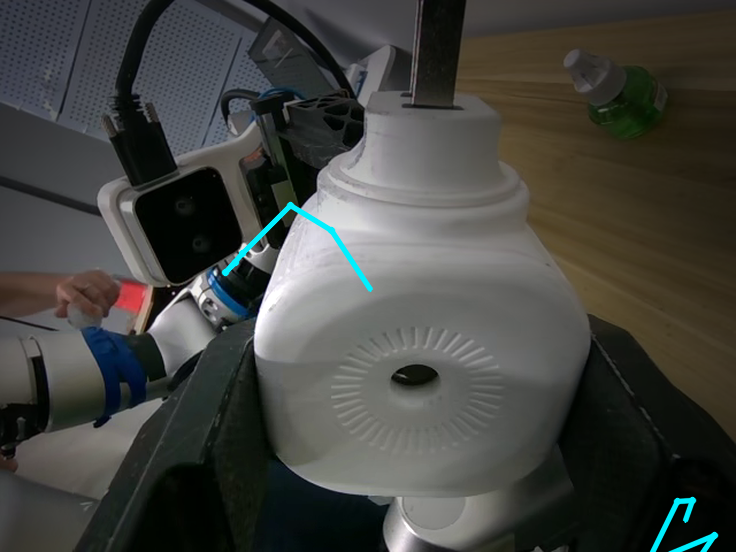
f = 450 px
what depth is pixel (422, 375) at 0.081 metres
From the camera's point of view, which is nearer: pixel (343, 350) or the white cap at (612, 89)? pixel (343, 350)
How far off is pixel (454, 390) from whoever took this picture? 0.078 metres
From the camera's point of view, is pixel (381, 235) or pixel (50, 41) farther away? pixel (50, 41)
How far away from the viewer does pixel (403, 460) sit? 0.086 metres
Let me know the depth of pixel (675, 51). 0.343 metres
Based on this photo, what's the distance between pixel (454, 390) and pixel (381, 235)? 0.030 metres
